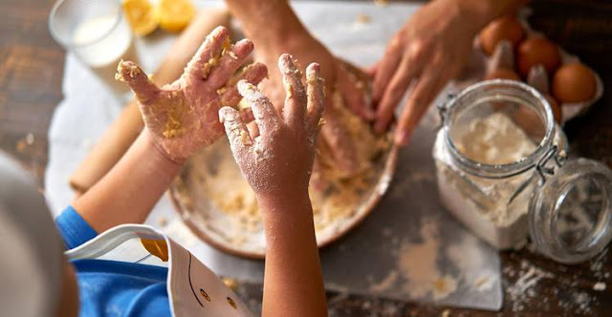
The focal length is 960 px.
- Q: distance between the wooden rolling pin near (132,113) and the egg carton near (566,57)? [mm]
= 575
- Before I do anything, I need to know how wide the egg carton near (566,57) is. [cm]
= 16.0
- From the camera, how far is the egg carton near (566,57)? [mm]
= 1266
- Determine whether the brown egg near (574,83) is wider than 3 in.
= no
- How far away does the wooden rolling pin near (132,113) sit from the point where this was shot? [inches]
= 48.9
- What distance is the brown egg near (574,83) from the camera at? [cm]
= 120.0
